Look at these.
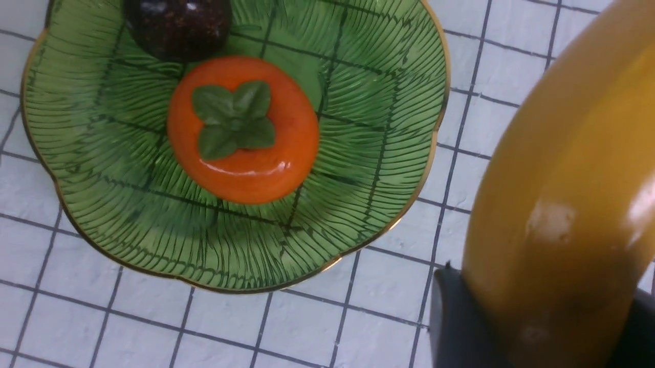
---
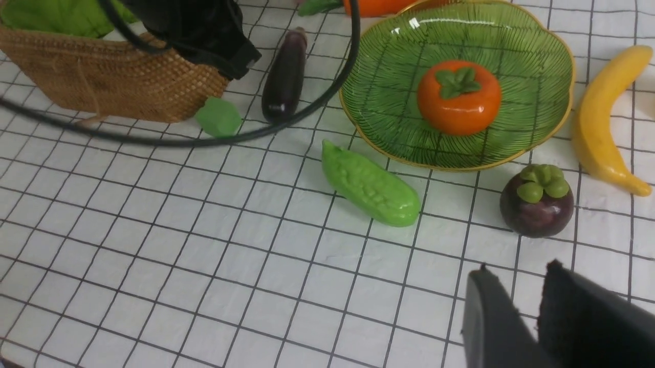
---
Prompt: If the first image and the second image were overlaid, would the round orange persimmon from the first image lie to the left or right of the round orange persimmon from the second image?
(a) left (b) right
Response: a

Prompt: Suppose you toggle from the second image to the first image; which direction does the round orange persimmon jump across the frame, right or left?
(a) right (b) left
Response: b

